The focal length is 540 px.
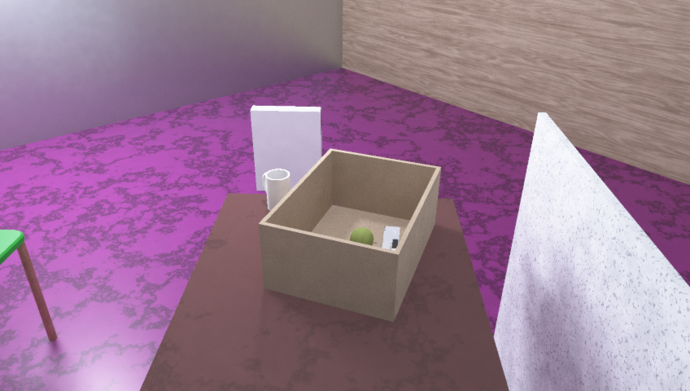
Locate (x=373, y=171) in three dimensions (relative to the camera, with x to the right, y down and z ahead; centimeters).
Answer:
(7.4, -6.3, 141.2)

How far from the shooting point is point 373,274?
1.067 metres

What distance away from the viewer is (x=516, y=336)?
1575 millimetres

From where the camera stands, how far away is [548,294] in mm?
1326

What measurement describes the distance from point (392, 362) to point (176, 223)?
1909 millimetres

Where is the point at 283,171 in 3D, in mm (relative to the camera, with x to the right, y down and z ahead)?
(-169, -66, 1478)

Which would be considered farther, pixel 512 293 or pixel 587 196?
pixel 512 293

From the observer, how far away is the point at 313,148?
2.831 meters

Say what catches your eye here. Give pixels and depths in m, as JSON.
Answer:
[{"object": "mug", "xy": [276, 186], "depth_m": 1.433}]

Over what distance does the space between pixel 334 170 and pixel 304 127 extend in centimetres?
136.1

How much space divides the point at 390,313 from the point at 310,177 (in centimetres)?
39.8

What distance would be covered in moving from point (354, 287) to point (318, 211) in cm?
35.6

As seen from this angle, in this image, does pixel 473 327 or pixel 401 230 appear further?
pixel 401 230

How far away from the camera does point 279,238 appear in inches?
43.67

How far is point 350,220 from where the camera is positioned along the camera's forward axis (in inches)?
56.65

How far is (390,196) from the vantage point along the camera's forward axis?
1.430 m

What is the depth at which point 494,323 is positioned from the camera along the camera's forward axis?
6.808 ft

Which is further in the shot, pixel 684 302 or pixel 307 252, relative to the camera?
pixel 307 252
